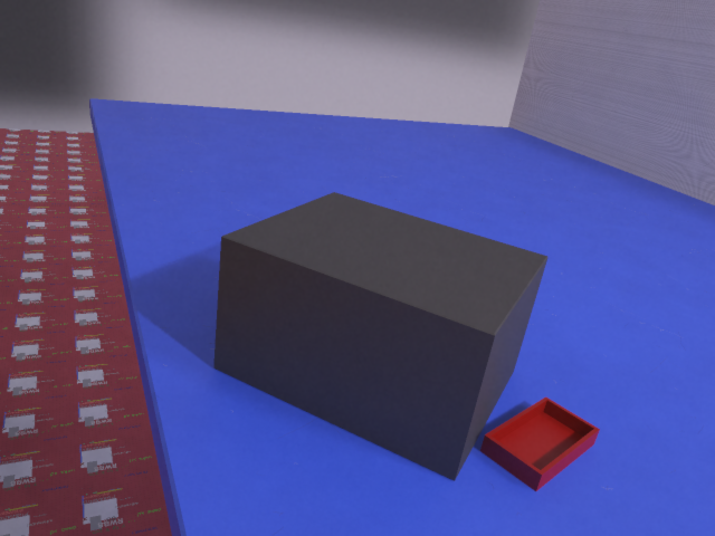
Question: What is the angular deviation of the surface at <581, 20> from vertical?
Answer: 0 degrees

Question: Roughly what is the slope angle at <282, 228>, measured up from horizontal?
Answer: 0 degrees

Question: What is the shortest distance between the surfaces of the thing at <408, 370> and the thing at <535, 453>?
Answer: 0.4 centimetres

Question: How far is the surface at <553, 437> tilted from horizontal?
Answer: 0 degrees

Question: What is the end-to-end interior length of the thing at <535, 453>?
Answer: 6.4 centimetres

